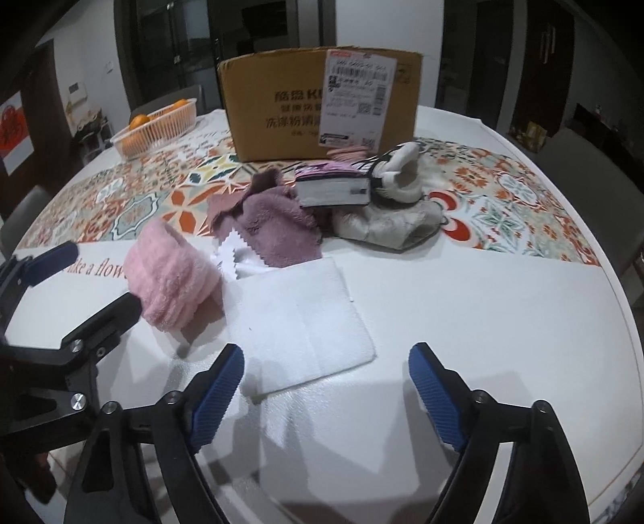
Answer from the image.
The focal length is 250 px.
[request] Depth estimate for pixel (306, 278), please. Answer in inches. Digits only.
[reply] 6.6
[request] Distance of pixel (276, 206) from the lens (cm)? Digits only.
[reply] 18.9
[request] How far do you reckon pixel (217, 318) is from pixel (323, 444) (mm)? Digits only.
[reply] 108
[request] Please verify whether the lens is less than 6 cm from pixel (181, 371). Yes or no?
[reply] No
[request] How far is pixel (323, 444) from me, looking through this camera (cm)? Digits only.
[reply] 11.2
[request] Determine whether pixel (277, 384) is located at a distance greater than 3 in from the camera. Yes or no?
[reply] Yes
